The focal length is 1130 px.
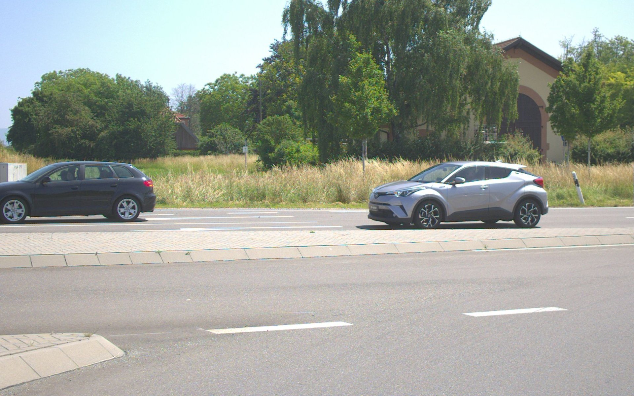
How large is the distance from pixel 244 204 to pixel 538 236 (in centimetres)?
1314

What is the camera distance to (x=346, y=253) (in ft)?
62.9

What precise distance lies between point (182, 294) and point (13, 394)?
6.06 m

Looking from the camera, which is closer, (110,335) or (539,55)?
(110,335)

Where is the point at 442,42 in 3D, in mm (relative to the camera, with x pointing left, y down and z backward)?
(-6903, -8156, -61065)

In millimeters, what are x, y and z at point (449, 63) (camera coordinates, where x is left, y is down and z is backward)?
(-7182, -6921, -60323)

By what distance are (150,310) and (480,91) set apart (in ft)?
182

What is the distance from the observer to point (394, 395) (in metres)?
7.87

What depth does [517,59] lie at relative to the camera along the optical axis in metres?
71.8

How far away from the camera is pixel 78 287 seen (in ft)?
46.4

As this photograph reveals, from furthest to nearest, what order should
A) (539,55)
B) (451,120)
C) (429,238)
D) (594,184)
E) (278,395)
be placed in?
(539,55), (451,120), (594,184), (429,238), (278,395)

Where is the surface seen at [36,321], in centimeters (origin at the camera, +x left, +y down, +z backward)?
(273, 124, -1108)

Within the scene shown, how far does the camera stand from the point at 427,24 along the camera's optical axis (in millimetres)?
60938

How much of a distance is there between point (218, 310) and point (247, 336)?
1.89 metres

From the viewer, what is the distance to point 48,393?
25.2 feet

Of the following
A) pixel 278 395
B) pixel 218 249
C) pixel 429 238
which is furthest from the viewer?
pixel 429 238

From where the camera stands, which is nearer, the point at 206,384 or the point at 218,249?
the point at 206,384

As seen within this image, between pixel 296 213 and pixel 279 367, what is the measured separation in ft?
69.7

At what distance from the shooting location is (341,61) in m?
69.5

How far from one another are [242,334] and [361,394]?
9.56ft

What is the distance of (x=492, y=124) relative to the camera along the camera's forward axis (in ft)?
218

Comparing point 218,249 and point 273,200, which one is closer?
point 218,249

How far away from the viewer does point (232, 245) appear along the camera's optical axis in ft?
61.7
